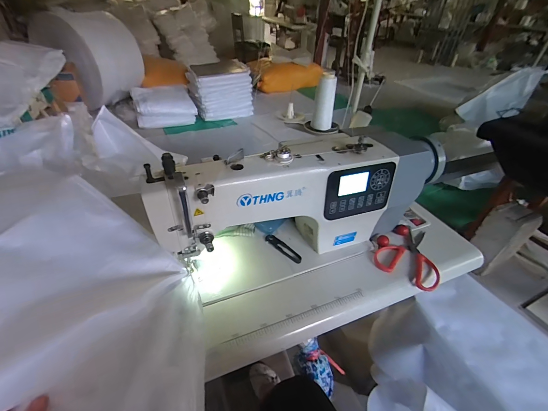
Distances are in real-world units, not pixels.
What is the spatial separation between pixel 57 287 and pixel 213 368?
28.4 centimetres

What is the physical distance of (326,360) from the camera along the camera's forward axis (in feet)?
2.20

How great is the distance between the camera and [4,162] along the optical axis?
4.080ft

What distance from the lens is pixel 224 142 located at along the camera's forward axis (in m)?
2.75

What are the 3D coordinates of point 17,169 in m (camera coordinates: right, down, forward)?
(-1.146, -0.161, 1.200)

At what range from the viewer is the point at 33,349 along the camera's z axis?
0.38 meters

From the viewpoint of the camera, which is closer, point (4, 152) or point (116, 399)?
point (116, 399)

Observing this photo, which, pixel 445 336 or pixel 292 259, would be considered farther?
pixel 445 336

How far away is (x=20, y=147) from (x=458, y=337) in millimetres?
1768

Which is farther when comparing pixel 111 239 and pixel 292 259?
pixel 292 259

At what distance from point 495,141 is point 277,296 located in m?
1.42

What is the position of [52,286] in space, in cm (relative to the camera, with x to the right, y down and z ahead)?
(-35.7, 13.2, 43.2)

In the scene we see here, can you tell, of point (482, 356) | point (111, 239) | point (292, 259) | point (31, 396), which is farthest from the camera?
point (482, 356)

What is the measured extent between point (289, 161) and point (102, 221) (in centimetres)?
37.3

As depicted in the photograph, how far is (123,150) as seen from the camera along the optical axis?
1.21 m

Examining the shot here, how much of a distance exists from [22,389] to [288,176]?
1.567 ft

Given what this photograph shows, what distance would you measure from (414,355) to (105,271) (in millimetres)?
813

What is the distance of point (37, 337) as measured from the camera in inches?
15.47

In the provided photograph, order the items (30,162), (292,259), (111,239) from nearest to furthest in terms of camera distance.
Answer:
(111,239) < (292,259) < (30,162)

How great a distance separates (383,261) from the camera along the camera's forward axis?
602 millimetres

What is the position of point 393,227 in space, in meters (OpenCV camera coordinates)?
(0.302, 0.054, 0.690)

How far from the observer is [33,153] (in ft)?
3.90

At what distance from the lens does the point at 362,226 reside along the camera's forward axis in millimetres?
641
